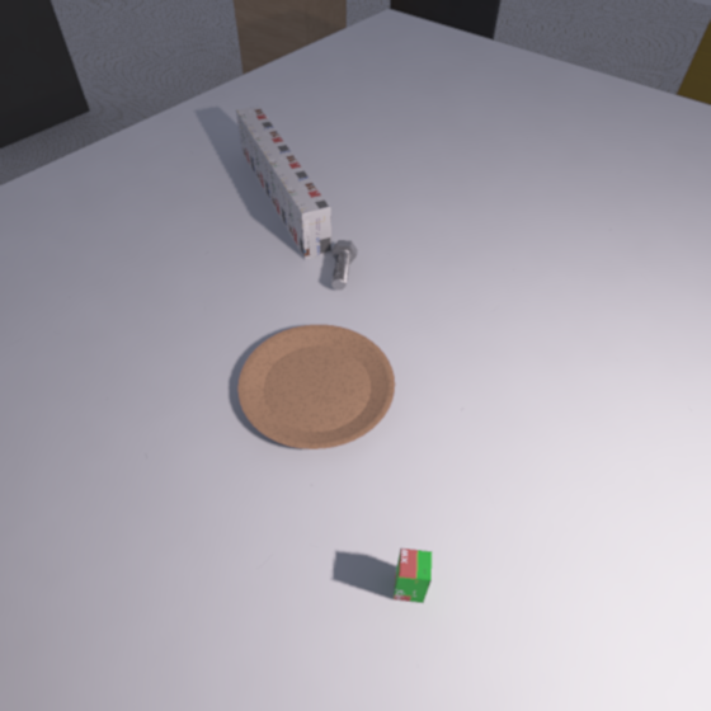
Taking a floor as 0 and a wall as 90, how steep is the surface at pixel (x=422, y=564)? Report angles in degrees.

0

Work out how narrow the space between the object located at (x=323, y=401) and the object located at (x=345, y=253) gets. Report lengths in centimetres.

6

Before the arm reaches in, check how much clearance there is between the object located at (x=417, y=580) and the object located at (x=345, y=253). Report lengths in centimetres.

30

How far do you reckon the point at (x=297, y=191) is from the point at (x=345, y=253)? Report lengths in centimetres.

9

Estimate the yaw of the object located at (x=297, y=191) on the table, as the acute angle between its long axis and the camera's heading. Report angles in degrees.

25

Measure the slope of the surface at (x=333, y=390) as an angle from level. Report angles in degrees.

0

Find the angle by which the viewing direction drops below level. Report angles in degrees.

50

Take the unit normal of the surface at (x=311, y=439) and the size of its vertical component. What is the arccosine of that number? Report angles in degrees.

22

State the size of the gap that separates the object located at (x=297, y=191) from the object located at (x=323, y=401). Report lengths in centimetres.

11

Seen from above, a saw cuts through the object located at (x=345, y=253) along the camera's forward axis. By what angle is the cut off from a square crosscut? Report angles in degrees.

84

